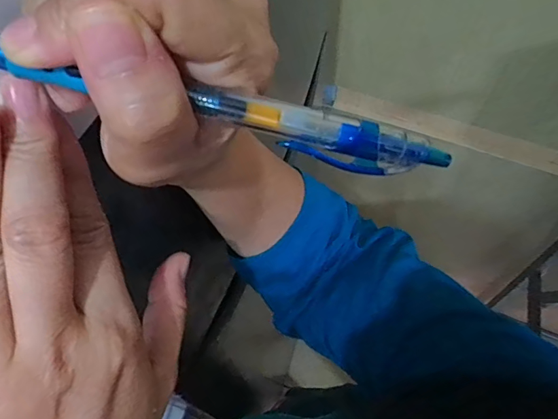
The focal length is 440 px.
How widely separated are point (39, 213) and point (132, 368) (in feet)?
0.22

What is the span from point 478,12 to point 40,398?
0.80 m

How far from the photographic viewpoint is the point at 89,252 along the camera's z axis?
0.545 ft

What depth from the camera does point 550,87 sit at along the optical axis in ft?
2.65

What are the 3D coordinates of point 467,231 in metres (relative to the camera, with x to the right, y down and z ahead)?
(0.546, 0.064, 1.219)

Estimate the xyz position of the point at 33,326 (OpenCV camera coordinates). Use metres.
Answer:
(-0.077, 0.037, 0.145)

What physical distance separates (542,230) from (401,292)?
3.224 ft

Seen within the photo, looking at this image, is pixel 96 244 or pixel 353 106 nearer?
pixel 96 244

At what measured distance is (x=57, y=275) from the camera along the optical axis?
145mm

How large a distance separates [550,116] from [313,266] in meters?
0.84

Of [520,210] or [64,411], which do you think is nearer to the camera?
[64,411]

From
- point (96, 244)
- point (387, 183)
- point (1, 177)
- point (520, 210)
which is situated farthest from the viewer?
point (387, 183)

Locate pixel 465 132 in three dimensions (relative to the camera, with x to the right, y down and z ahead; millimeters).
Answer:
(409, -169, 928)

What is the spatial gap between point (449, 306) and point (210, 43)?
0.25 metres

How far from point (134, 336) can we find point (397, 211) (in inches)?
46.81

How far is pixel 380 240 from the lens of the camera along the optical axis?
1.148ft

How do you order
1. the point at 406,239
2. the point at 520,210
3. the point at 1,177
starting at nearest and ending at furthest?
the point at 1,177, the point at 406,239, the point at 520,210

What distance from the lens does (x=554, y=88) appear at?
80.2 centimetres

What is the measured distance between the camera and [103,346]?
0.517 feet

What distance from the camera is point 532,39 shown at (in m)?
0.66

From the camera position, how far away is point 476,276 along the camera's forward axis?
1328 millimetres

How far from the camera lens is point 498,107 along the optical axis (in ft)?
3.17

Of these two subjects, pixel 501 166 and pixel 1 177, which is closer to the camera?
pixel 1 177
